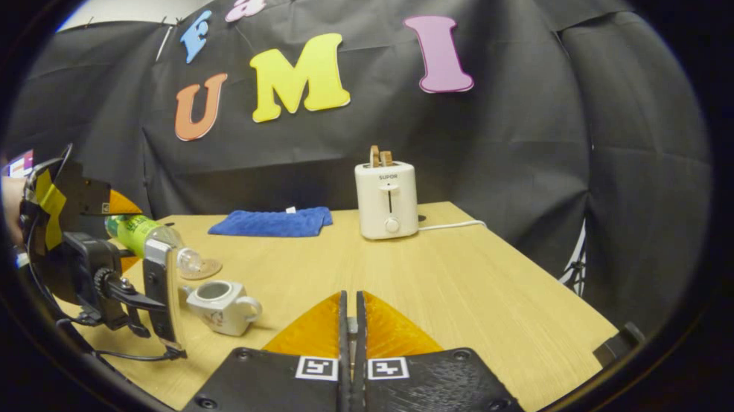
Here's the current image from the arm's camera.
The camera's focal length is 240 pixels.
Input: Camera distance of the spot at pixel [496, 268] (inches)? Just the number.
Output: 12.3
Input: how far apart the spot at pixel [313, 56] and the spot at pixel [287, 25]
(in inches) Just the number.
Output: 9.4
Input: What is the distance between the camera and the spot at pixel [234, 128] (inches)? Just the number.
Output: 28.6
Input: Can you tell how far the toaster at [386, 200] is from the camera (inches)? Just the number.
Output: 18.5
Input: Is the spot at pixel [543, 282] at a shallower depth than the spot at pixel [240, 233]?
Output: Yep.
